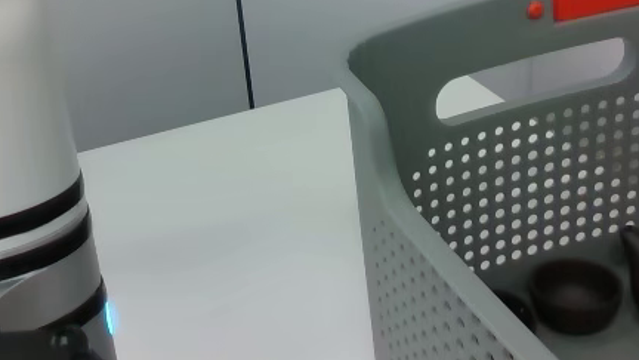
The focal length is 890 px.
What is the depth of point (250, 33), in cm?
89.0
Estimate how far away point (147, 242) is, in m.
0.64
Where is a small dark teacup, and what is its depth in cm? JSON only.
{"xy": [571, 292], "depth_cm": 50.8}
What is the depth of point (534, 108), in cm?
47.5
